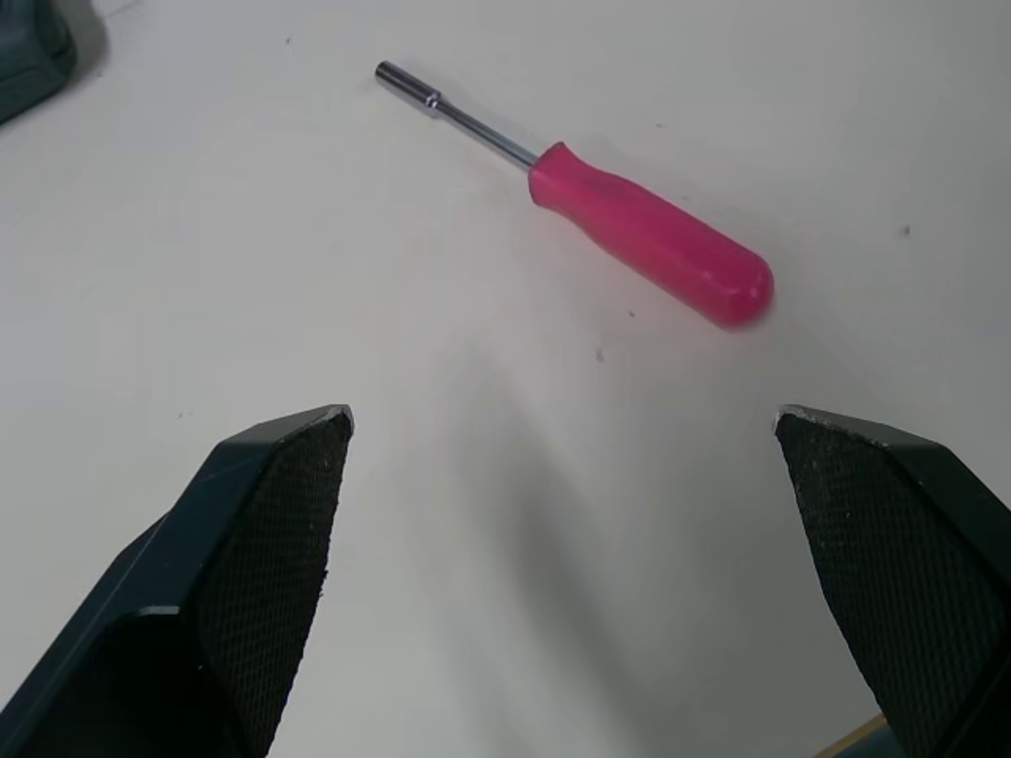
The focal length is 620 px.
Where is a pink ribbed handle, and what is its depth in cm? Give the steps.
Location: (665, 243)
Opposite edges: (539, 161), (767, 309)
Apparent span = sqrt((767 - 539)^2 + (309 - 161)^2) = 272 px
Actual span: about 8.3 cm
Depth = focal length * actual span / apparent span = 620 * 8.3 / 272 = 18.9 cm
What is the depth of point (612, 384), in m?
0.183
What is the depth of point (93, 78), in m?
0.264
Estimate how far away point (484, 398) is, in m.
0.182
